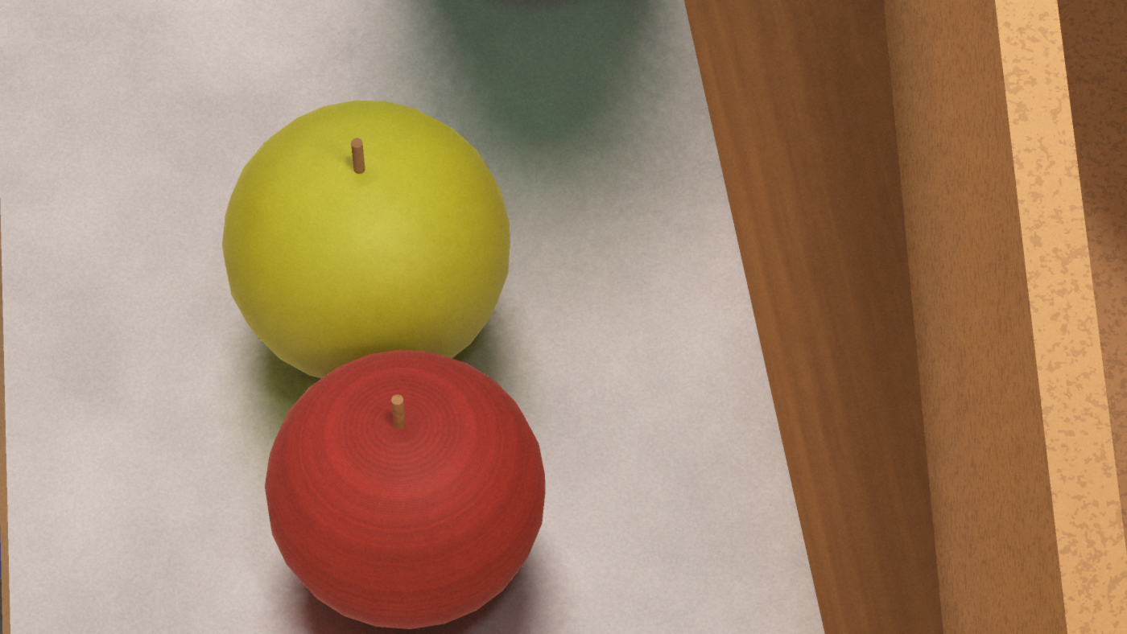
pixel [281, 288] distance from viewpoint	79.6 cm
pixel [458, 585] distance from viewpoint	77.1 cm
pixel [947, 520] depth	78.6 cm
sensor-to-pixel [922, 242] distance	81.9 cm
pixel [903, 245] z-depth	85.5 cm
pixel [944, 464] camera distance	78.9 cm
